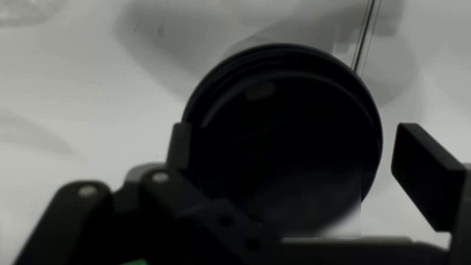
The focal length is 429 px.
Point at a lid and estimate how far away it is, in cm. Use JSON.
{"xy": [282, 116], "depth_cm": 15.3}
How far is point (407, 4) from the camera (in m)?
0.244
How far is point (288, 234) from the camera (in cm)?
16.5
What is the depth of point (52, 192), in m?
0.281
